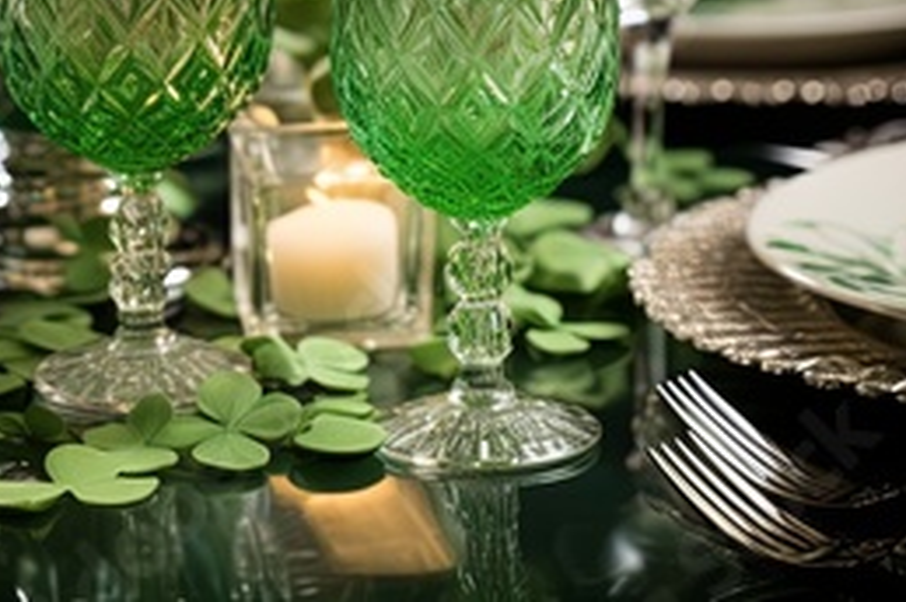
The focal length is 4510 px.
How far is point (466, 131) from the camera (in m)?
1.191
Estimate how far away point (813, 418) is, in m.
1.241
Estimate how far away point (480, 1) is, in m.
1.187
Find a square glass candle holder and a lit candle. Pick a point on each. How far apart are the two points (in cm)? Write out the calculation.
Square glass candle holder: at (323, 239), depth ≈ 130.4 cm
Lit candle: at (337, 260), depth ≈ 130.3 cm
Difference across the image ≈ 0.7 cm
Depth difference = 130.4 - 130.3 = 0.1 cm
Straight-line distance = sqrt(difference across the image^2 + depth difference^2) = sqrt(0.7^2 + 0.1^2) = 0.7 cm
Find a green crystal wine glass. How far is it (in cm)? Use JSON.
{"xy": [480, 99], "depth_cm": 118.8}
